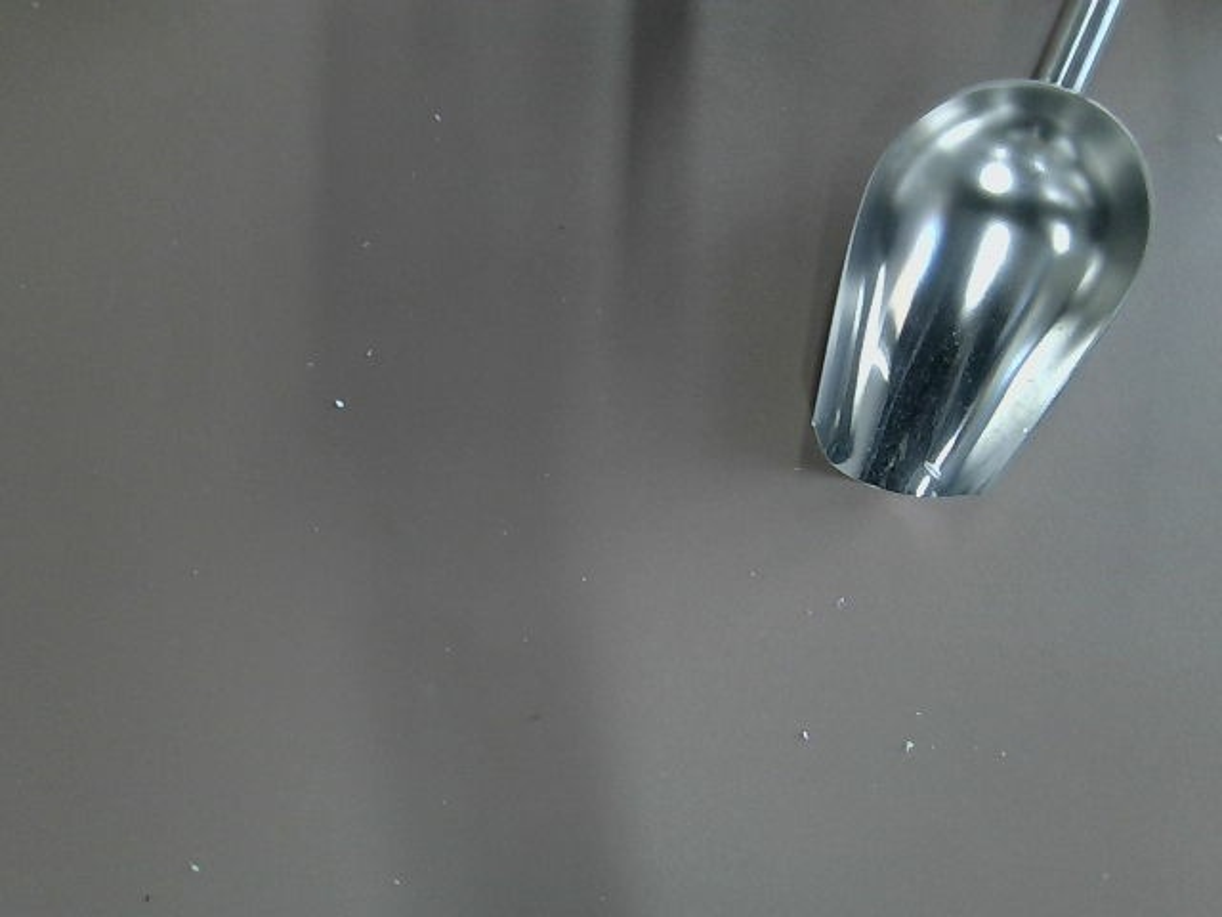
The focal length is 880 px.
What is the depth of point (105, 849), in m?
0.36
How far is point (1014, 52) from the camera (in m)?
0.34
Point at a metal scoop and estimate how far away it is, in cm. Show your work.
Location: (1003, 228)
Endpoints: (866, 196), (1125, 288)
Size in pixels = sqrt((1125 - 866)^2 + (288 - 196)^2) = 275 px
Real size: about 9.7 cm
Distance = focal length * real size / size in pixels = 880 * 9.7 / 275 = 31.0 cm
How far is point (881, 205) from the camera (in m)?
0.31
